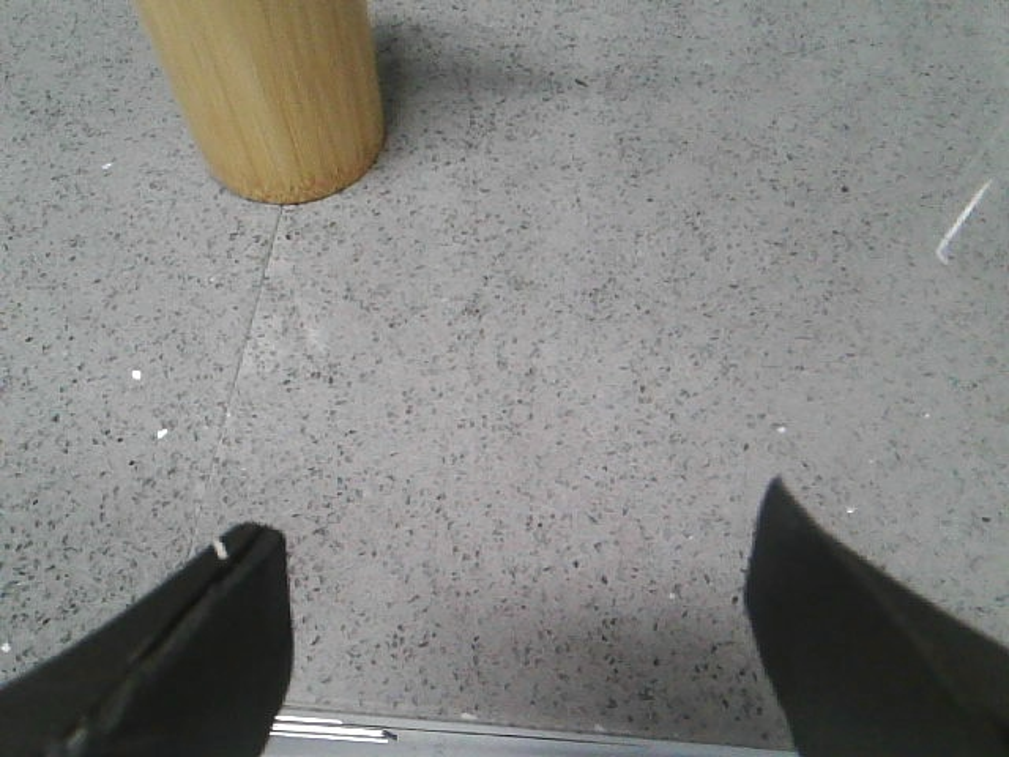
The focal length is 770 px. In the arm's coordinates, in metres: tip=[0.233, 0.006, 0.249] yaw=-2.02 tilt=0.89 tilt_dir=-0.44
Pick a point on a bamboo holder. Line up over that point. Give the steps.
Bamboo holder: pixel (268, 85)
Spot straight below the gripper: (527, 701)
Gap right in the image: about -0.085 m
Gap up in the image: about 0.192 m
Image right, in the arm's axes = (cos(yaw), sin(yaw)) = (cos(-2.02), sin(-2.02)) = (-0.434, -0.901)
Image up, in the arm's axes = (-sin(yaw), cos(yaw)) = (0.901, -0.434)
Move = gap right * image right + gap up * image up = -0.085 * (-0.434, -0.901) + 0.192 * (0.901, -0.434) = (0.210, -0.007) m
Goal = tip + move = (0.233, 0.006) + (0.210, -0.007) = (0.443, -0.001) m
Length of the move = sqrt(0.210^2 + (-0.007)^2) = 0.210 m
Lined up already (within 0.02 m)? 0.210 >= 0.02, so no
